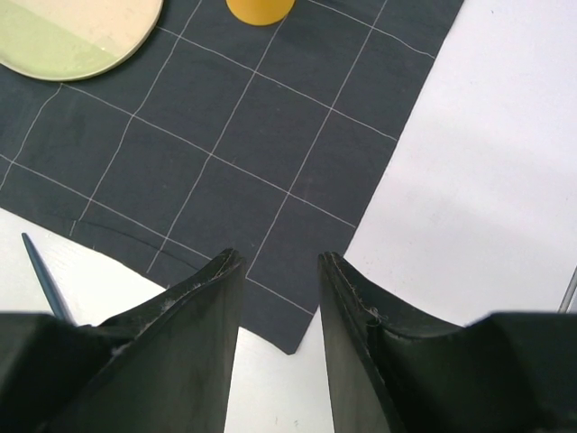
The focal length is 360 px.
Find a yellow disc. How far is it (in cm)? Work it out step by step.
Position in the image: (257, 13)
Opposite edges: (232, 13), (288, 13)
Span in pixels = 288 − 232 = 56 px
True span ≈ 5.9 cm
Distance from the camera = focal length × true span ÷ span in pixels = 360 × 5.9 ÷ 56 = 37.9 cm
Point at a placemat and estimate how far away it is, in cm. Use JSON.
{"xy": [239, 135], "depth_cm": 35.8}
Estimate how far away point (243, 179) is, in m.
0.354
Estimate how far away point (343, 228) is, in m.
0.349
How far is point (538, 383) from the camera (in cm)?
3.0
